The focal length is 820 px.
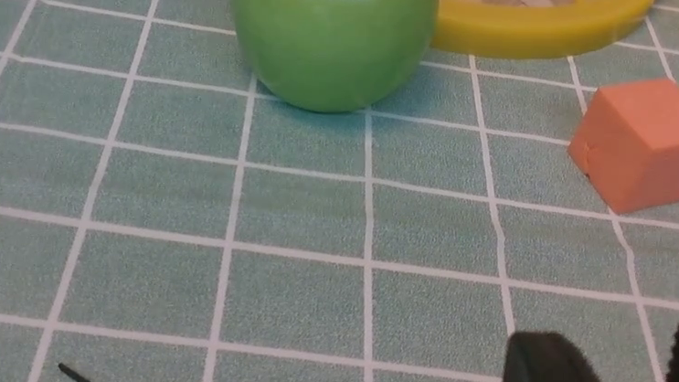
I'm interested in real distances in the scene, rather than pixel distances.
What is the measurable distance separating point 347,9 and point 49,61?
12.5cm

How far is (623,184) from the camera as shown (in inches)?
12.32

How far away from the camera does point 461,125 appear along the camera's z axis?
1.116 feet

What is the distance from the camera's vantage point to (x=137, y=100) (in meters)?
0.315

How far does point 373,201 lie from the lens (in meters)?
0.301

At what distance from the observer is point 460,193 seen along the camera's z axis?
31.2 cm

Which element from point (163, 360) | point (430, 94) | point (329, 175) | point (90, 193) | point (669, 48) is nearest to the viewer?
point (163, 360)

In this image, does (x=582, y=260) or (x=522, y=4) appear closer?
(x=582, y=260)

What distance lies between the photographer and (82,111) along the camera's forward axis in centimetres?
30.6

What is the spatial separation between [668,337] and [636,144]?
69 mm

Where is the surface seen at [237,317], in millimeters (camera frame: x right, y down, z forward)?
(-32, 39, 254)

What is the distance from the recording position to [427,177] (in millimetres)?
314

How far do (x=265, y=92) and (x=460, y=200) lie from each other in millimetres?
89

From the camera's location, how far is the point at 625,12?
0.393m

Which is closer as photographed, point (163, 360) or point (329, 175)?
point (163, 360)

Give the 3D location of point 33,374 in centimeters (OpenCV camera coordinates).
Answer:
(-8.6, 5.1, 22.9)

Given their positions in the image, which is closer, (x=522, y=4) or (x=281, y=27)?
(x=281, y=27)

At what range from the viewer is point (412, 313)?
0.269 meters

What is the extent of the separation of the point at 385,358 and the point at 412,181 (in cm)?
8.1

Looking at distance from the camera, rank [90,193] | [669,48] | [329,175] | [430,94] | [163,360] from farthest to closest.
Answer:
1. [669,48]
2. [430,94]
3. [329,175]
4. [90,193]
5. [163,360]

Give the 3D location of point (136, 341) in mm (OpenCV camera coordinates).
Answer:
(-60, 44, 242)

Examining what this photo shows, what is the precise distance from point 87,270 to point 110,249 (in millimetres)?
11

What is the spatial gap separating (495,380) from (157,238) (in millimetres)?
117
